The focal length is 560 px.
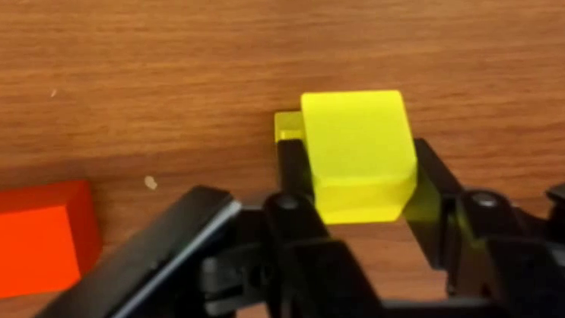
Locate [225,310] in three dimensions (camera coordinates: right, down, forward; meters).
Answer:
(-0.012, 0.032, 0.122)

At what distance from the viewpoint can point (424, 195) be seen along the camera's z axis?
0.494ft

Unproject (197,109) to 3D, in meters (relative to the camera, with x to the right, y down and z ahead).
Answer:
(-0.032, -0.019, 0.208)

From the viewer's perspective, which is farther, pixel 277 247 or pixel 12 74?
pixel 12 74

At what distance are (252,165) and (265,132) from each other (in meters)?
0.01

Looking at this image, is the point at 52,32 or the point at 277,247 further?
the point at 52,32

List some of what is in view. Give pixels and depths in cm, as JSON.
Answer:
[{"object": "yellow triangular block", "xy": [359, 141], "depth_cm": 15.9}, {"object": "cube", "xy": [287, 125], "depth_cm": 19.5}]

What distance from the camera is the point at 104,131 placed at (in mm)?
208

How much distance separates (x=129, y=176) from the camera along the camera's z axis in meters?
0.21

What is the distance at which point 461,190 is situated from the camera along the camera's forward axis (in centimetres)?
13.8

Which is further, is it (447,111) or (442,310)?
(447,111)

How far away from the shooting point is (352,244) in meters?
0.23

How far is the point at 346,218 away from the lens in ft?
0.56

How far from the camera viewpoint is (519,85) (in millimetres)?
211

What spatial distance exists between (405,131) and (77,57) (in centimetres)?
12.1

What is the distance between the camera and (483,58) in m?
0.21

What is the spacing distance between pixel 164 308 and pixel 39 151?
13.6 centimetres

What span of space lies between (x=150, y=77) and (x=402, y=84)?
9.4cm
